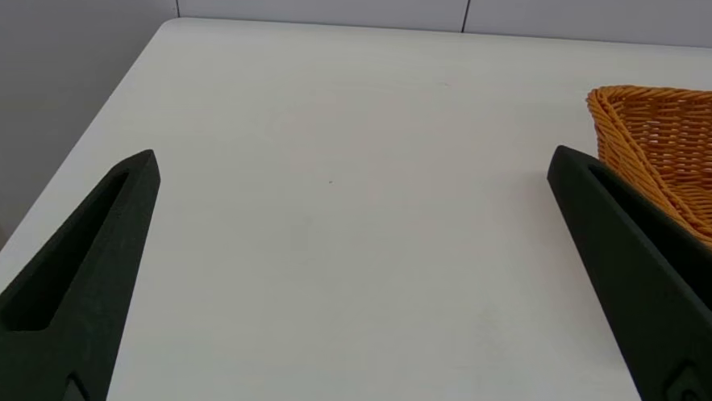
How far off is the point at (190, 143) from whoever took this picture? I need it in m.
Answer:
Roughly 0.466 metres from the viewpoint.
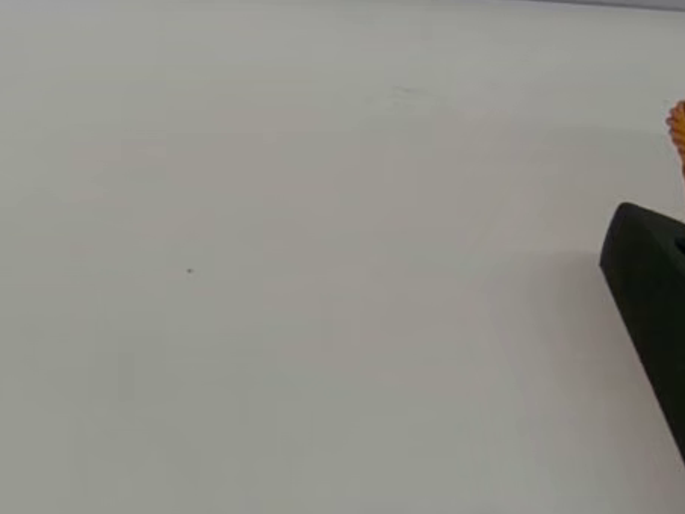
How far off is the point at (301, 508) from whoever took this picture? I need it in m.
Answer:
Roughly 0.351 metres from the viewpoint.
